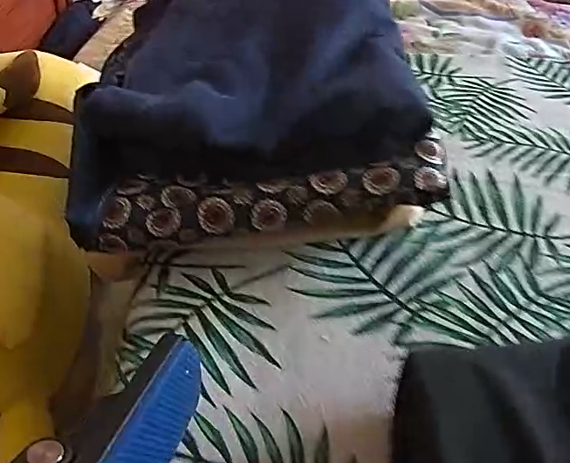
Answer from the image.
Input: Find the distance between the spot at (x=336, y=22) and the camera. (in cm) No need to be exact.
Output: 29
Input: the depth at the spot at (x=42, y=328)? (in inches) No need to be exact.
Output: 16
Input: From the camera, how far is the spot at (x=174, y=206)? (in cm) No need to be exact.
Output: 24
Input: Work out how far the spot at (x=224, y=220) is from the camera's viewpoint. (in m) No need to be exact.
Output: 0.23
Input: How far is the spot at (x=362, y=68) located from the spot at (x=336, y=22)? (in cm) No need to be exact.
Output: 5
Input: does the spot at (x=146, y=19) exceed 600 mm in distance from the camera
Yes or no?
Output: No.
